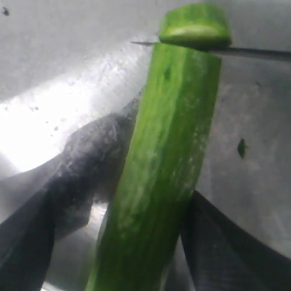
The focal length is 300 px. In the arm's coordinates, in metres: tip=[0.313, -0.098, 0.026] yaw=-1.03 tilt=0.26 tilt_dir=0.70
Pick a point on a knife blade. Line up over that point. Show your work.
Knife blade: at (260, 53)
Spot straight below the gripper: (117, 211)
Error right in the picture ≈ 0.056 m
Error up in the picture ≈ 0.063 m
Picture right, in the arm's axes = (cos(yaw), sin(yaw)) = (cos(-1.03), sin(-1.03)) = (0.515, -0.857)
Picture up, in the arm's axes = (-sin(yaw), cos(yaw)) = (0.857, 0.515)
Move = error right · picture right + error up · picture up = 0.056 · (0.515, -0.857) + 0.063 · (0.857, 0.515) = (0.083, -0.016) m
Target = tip + move = (0.313, -0.098) + (0.083, -0.016) = (0.396, -0.114) m
Distance to move = √(0.083² + (-0.016)²) = 0.085 m
Lined up to begin with (within 0.02 m)? 0.085 ≥ 0.02, so no
